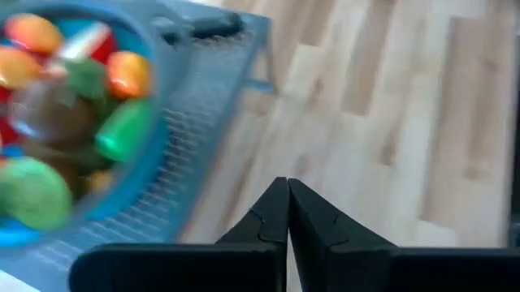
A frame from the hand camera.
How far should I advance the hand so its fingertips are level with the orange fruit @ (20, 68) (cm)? ~11.0 centimetres
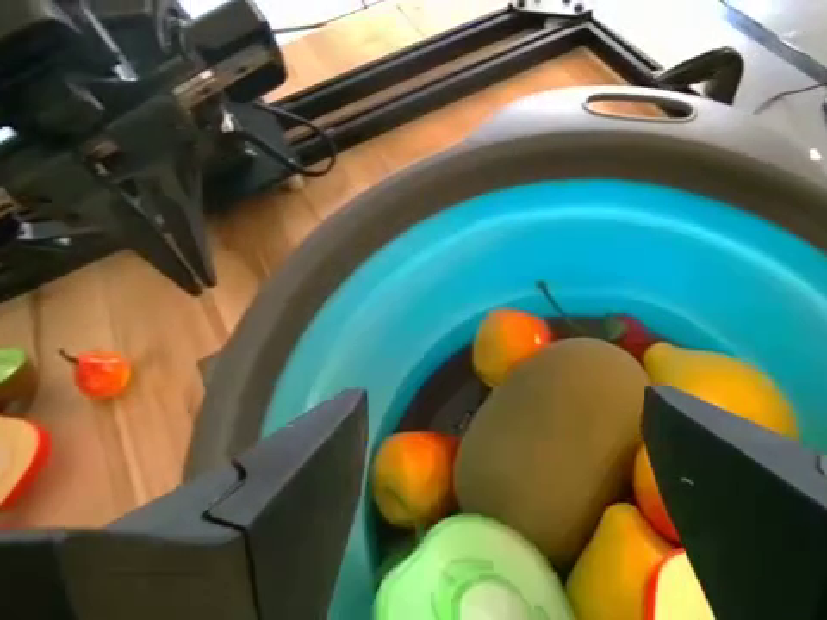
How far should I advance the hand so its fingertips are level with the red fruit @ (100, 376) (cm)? ~23.4 centimetres
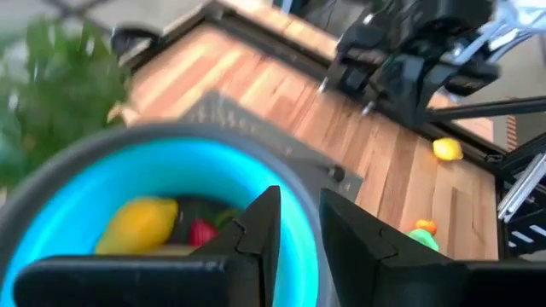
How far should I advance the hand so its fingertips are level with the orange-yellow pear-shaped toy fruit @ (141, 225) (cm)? ~7.9 centimetres
